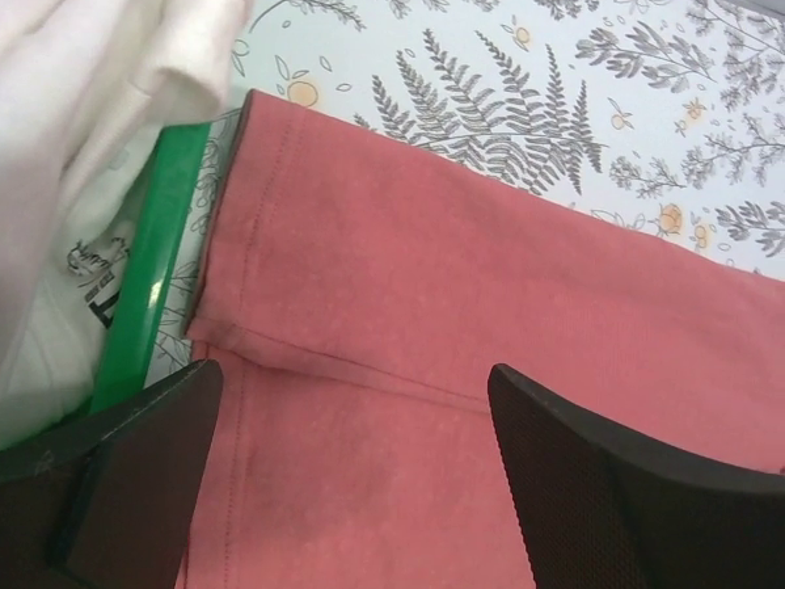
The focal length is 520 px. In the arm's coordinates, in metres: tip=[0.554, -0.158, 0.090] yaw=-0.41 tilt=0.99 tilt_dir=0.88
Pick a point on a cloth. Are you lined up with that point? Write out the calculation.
Cloth: pixel (375, 272)
Going straight down, the gripper lands at: (289, 362)
Gap right in the image ≈ 0.037 m
Gap up in the image ≈ 0.039 m
Image right, in the arm's axes = (cos(yaw), sin(yaw)) = (cos(-0.41), sin(-0.41)) = (0.917, -0.399)
Image up, in the arm's axes = (-sin(yaw), cos(yaw)) = (0.399, 0.917)
Move = gap right * image right + gap up * image up = 0.037 * (0.917, -0.399) + 0.039 * (0.399, 0.917) = (0.049, 0.021) m
New position = tip + move = (0.554, -0.158) + (0.049, 0.021) = (0.603, -0.137) m
Length of the move = sqrt(0.049^2 + 0.021^2) = 0.053 m
Lined up (within 0.02 m)? 0.053 >= 0.02, so no
